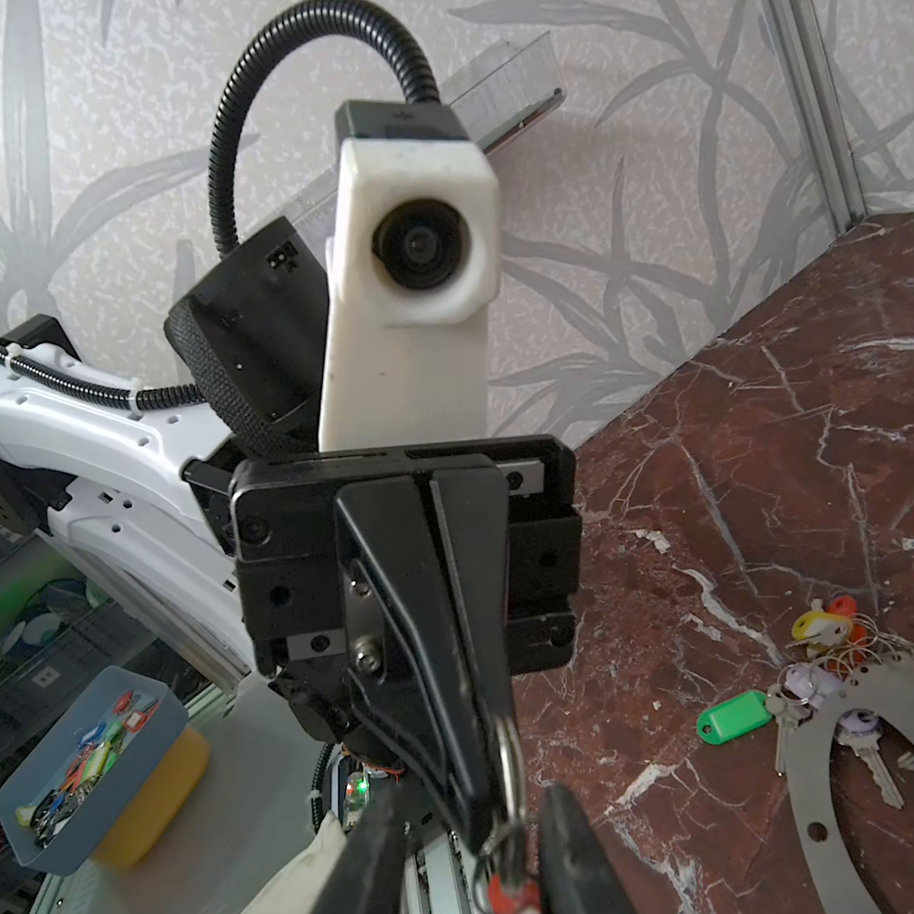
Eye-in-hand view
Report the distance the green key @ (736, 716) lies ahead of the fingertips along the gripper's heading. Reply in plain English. The green key @ (736, 716) lies ahead of the gripper tips, along the gripper axis, by 0.198 metres.
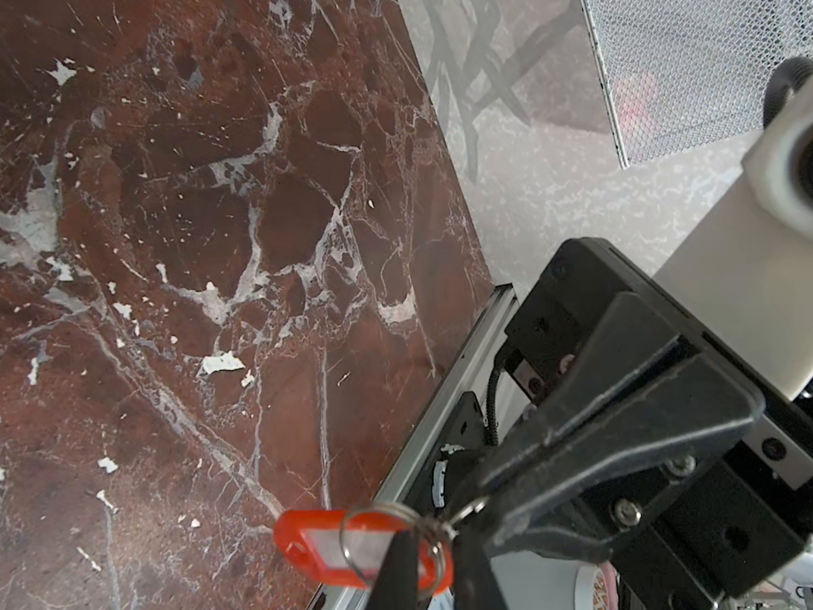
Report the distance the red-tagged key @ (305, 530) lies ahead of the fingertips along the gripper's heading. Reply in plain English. The red-tagged key @ (305, 530) lies ahead of the gripper tips, along the gripper axis, by 0.015 metres.
